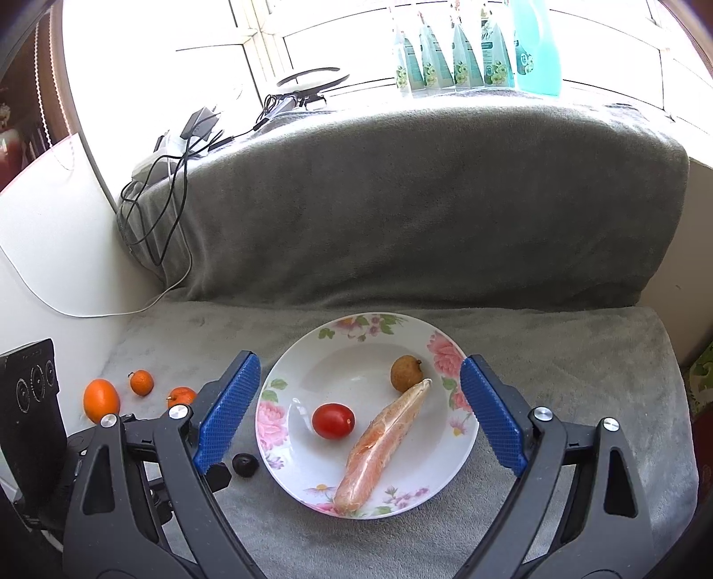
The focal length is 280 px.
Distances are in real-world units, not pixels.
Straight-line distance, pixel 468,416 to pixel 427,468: 4.7 centimetres.
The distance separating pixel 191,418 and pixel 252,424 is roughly 19.4 centimetres.
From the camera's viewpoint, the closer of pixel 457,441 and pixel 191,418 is pixel 191,418.
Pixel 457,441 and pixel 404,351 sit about 9.5 centimetres from each other.
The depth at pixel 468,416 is 16.6 centimetres.
